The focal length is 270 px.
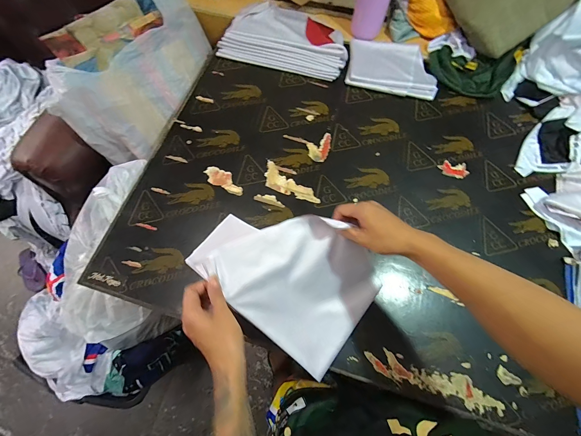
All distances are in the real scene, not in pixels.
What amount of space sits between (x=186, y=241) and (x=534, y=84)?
103.4 centimetres

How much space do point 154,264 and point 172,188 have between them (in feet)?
0.61

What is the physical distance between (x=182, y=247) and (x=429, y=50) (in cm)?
90.0

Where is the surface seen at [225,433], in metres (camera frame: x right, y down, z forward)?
(-0.076, 0.252, 0.312)

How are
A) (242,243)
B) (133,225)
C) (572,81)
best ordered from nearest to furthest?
(242,243) → (133,225) → (572,81)

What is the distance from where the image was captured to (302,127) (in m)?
0.72

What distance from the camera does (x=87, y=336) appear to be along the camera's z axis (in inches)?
26.92

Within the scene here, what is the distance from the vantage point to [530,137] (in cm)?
72.6

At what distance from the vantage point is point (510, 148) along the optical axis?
703 millimetres

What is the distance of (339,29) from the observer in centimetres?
84.8

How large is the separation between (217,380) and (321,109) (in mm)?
663

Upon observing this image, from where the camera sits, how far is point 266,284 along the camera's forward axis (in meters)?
0.47

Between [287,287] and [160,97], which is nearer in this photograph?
[287,287]

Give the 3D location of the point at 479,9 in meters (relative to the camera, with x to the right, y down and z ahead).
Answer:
(0.502, -0.552, 0.707)

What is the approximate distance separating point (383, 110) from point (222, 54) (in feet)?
1.63

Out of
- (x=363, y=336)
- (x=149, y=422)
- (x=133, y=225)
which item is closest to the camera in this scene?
(x=363, y=336)

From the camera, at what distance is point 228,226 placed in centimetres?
60.4

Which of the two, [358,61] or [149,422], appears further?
[149,422]

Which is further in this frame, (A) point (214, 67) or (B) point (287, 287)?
(A) point (214, 67)

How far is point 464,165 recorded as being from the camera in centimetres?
68.6

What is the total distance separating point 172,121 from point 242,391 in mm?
655

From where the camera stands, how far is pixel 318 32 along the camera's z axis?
0.82 meters

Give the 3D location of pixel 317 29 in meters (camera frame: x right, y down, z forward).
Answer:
(0.083, -0.585, 0.825)
